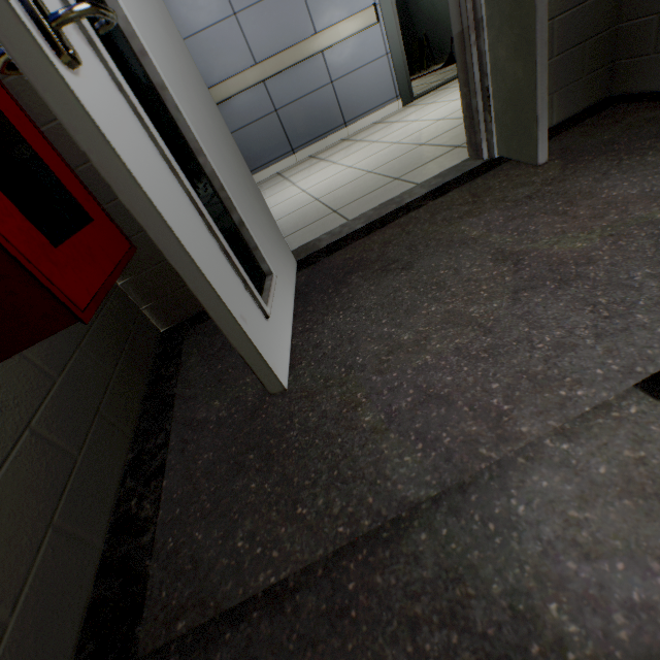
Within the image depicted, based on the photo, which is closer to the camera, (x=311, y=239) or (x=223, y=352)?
(x=223, y=352)

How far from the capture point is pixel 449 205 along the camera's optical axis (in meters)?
1.70

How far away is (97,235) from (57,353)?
0.42 metres

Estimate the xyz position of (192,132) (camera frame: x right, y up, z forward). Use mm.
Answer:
(-433, 621, 1038)

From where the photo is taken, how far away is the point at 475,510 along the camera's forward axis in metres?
0.64

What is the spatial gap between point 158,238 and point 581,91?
2.47 meters

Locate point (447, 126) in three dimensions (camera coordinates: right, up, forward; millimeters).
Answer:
(1036, 1802, 2920)

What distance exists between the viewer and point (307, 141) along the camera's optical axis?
14.9 feet

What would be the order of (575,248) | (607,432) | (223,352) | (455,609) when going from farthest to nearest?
(223,352) > (575,248) > (607,432) > (455,609)

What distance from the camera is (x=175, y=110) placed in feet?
3.29

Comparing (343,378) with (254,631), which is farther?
(343,378)

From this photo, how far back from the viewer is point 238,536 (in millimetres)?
787

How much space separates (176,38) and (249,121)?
342 centimetres

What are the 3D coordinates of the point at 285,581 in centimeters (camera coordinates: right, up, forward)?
(-9, -51, 68)

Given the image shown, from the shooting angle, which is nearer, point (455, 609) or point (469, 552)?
point (455, 609)

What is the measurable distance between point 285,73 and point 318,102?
0.51 meters

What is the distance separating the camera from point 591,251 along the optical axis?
1.05m

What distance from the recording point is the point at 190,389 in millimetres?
1343

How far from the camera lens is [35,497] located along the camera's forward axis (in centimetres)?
81

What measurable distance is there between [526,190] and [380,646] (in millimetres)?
1715

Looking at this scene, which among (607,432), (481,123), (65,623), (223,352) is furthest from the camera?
(481,123)

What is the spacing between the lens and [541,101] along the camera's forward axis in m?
1.47

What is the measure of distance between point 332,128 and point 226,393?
4494 mm
